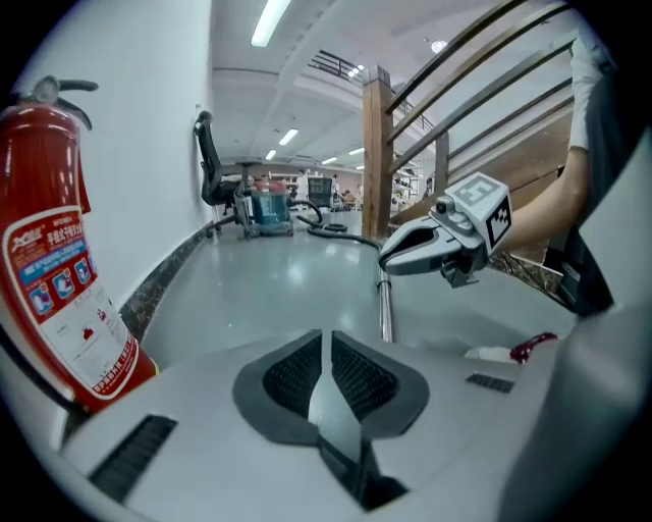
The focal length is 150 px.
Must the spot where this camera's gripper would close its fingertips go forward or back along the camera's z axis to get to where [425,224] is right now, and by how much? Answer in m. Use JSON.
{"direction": "forward", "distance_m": 0.101}

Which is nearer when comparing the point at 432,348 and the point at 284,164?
the point at 432,348

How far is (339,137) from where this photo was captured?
4.302 metres

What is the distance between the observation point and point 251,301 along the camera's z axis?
0.438 m

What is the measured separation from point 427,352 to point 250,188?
142.4cm

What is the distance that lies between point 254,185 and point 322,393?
53.57 inches

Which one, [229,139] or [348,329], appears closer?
[348,329]

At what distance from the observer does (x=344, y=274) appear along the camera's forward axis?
0.614 metres

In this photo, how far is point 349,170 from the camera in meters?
5.514

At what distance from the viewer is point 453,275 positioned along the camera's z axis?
0.177 m

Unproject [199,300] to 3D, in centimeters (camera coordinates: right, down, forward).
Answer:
(-41.7, 14.1, 41.3)

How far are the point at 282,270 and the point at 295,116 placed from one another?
4.543m

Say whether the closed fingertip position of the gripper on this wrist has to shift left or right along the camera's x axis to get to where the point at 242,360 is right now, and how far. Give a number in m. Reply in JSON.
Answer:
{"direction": "left", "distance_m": 0.174}

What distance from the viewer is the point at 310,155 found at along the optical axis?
17.902 feet

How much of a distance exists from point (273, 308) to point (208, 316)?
0.626 feet

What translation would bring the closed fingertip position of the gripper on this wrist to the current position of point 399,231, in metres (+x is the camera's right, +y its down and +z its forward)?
(0.111, -0.095, 0.122)

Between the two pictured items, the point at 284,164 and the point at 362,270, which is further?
the point at 284,164

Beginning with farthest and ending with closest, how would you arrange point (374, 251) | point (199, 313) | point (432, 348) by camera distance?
point (374, 251)
point (199, 313)
point (432, 348)

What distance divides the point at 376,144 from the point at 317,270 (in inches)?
37.19

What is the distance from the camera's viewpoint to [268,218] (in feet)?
3.874

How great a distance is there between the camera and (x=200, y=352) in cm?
24.8

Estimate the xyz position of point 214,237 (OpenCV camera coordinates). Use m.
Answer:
(-1.089, -0.201, 1.307)

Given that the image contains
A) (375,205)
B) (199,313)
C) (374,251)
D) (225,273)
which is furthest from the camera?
(375,205)

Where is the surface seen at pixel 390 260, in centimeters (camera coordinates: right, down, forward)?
(8.7, 0.4, 19.7)

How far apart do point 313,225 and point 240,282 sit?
0.938 meters

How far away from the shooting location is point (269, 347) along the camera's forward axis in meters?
0.292

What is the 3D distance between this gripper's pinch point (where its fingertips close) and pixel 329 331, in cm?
26.0
